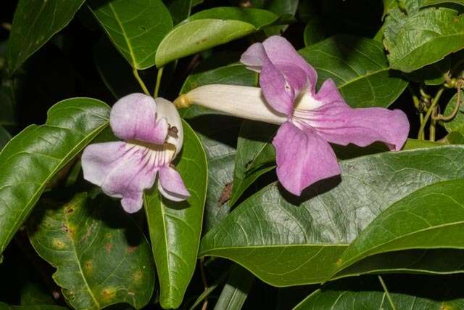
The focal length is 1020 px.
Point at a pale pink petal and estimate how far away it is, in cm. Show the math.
Location: (356, 121)
Endpoints: (309, 111), (407, 135)
Apparent size = √((407 - 309)² + (135 - 111)²) = 101 px
Physical size ≈ 3.6 cm
Distance from the camera = focal length × physical size / apparent size = 1020 × 3.6 / 101 = 36.4 cm
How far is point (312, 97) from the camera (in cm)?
37.9
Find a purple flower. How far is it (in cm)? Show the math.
Location: (301, 114)
Endpoints: (196, 88), (399, 149)
Apparent size = √((399 - 196)² + (149 - 88)²) = 212 px
Physical size ≈ 7.6 cm
Distance from the camera = focal length × physical size / apparent size = 1020 × 7.6 / 212 = 36.6 cm
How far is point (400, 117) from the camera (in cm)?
36.5
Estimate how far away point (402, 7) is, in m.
0.39
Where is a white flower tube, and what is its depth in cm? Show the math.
Location: (232, 102)
Endpoints: (178, 97), (286, 116)
Apparent size = √((286 - 178)² + (116 - 97)²) = 110 px
Physical size ≈ 4.0 cm
Distance from the camera = focal length × physical size / apparent size = 1020 × 4.0 / 110 = 37.1 cm
